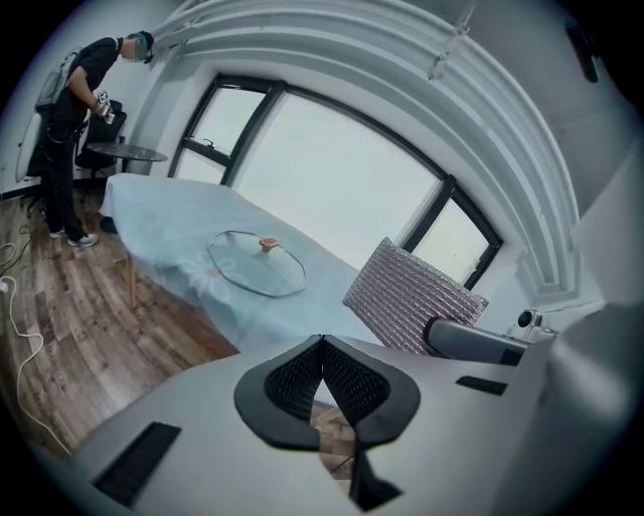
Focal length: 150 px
Q1. If you measured from the camera, would the spot at pixel column 366, row 217 or the spot at pixel column 230, row 304 be closer?
A1. the spot at pixel column 230, row 304

Q2. Can you see whether the spot at pixel column 229, row 337 or the spot at pixel column 232, row 170 is farther from the camera?
A2. the spot at pixel column 232, row 170

Q3. In the actual world, the spot at pixel column 229, row 337 is how far from the spot at pixel column 232, row 170? No need to be exact.
A3. 147 centimetres

Q4. depth from camera for the spot at pixel column 385, row 171
No need to be exact.
A4. 110 centimetres

